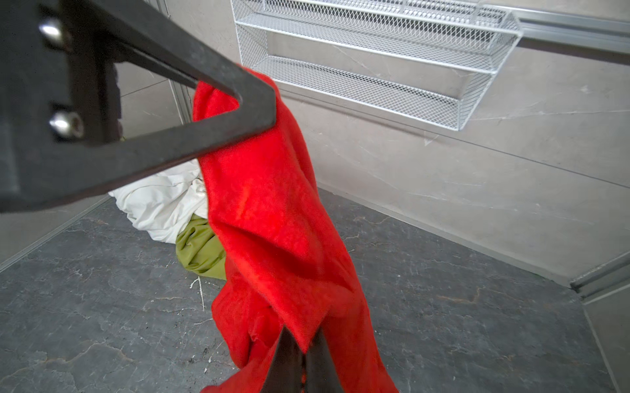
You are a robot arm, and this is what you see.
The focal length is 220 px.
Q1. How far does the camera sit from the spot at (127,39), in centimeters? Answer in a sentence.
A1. From where the picture was taken, the spot at (127,39) is about 7.1 centimeters away.

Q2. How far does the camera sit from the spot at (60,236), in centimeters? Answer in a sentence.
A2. From where the picture was taken, the spot at (60,236) is about 50.5 centimeters away.

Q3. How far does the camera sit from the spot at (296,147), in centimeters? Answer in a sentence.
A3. From where the picture was taken, the spot at (296,147) is about 10.4 centimeters away.

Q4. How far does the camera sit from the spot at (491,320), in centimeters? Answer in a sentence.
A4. From where the picture was taken, the spot at (491,320) is about 44.2 centimeters away.

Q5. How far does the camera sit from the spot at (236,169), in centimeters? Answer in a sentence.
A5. From where the picture was taken, the spot at (236,169) is about 9.0 centimeters away.

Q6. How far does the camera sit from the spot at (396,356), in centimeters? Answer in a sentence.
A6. From where the picture was taken, the spot at (396,356) is about 39.1 centimeters away.

